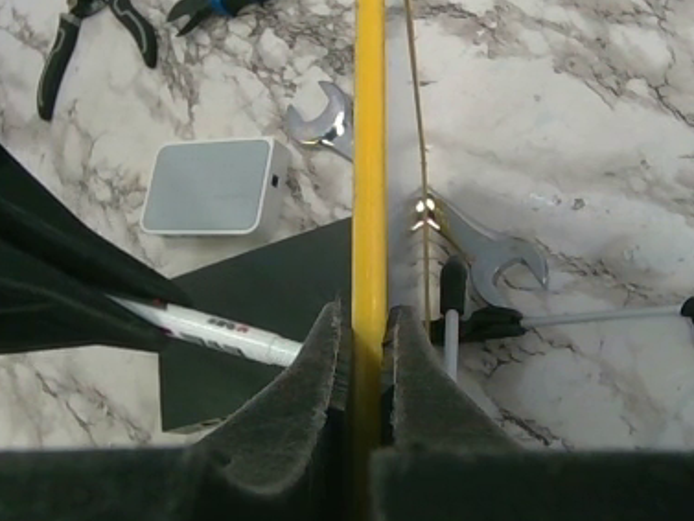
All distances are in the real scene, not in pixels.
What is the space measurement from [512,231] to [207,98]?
273 mm

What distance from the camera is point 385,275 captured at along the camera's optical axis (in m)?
0.135

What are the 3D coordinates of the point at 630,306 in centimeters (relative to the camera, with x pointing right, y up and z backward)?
(15.2, -2.5, -37.5)

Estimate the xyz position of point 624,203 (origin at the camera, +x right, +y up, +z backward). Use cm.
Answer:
(15.5, 3.2, -39.1)

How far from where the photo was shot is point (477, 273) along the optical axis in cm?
41.6

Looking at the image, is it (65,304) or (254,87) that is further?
(254,87)

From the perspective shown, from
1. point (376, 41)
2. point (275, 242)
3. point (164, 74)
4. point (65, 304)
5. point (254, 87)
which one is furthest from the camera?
point (164, 74)

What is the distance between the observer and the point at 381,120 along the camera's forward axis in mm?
139

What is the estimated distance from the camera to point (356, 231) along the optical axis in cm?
13.4

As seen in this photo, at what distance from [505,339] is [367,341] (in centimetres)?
29.6

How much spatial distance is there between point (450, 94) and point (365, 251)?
351 mm

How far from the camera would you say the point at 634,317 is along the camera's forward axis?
373mm

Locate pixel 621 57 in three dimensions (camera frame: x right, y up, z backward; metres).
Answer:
(0.164, 0.121, -0.413)

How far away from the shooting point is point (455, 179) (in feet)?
1.457

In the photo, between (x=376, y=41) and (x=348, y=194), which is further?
(x=348, y=194)

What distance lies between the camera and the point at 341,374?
10.6 centimetres

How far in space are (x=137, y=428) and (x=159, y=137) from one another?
0.220 m

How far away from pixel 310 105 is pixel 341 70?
34 millimetres

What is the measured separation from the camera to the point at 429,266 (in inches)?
16.91

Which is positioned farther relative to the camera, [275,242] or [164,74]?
[164,74]

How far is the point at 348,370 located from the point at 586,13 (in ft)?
1.302

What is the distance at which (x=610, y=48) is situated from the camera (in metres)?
0.418

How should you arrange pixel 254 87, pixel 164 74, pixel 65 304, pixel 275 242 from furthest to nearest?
pixel 164 74, pixel 254 87, pixel 275 242, pixel 65 304
